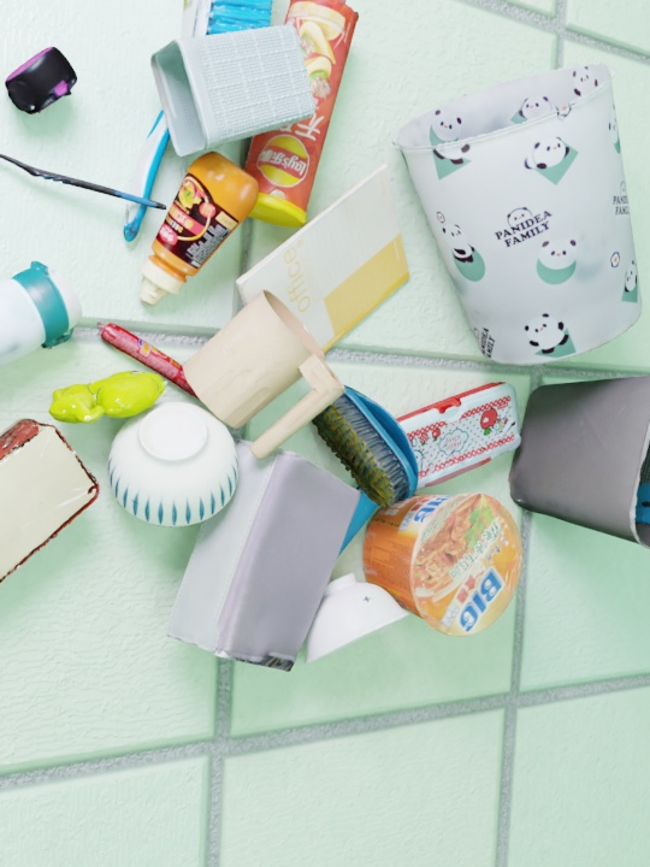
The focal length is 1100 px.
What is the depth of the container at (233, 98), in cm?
95.8
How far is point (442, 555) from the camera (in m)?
1.119
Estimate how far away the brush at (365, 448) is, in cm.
111.7
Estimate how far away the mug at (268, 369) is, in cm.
100.4
